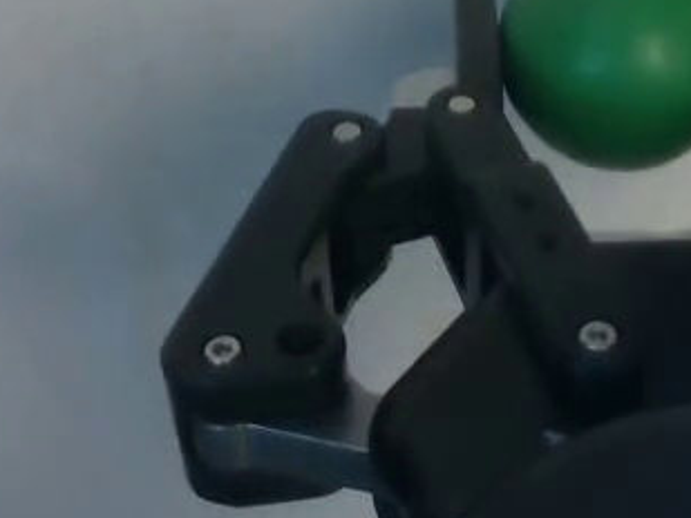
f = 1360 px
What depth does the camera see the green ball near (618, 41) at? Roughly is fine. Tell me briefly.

Close to 20 cm.

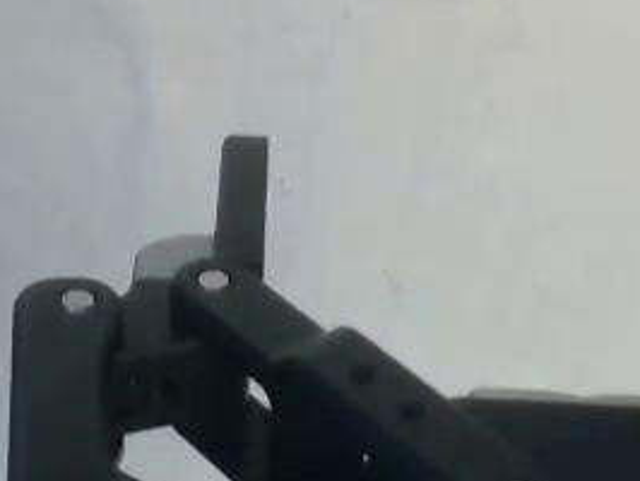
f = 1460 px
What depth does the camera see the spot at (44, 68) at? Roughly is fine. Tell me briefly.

Close to 49 cm.

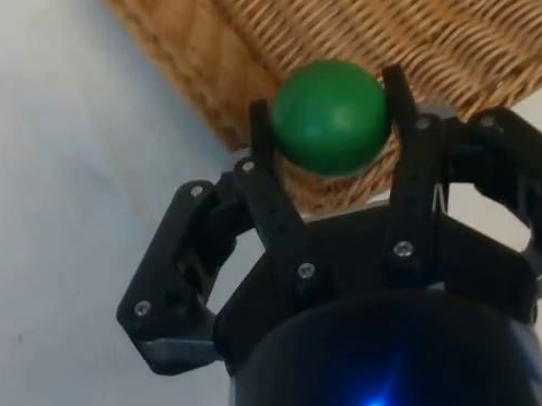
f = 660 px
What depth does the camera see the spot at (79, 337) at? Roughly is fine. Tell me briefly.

Close to 46 cm.

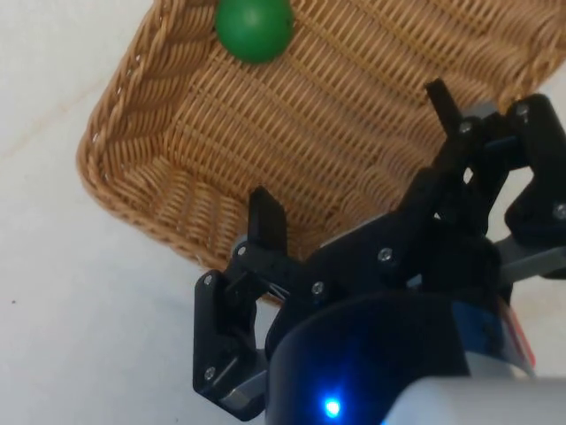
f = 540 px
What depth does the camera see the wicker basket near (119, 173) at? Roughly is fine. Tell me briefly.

Close to 34 cm.

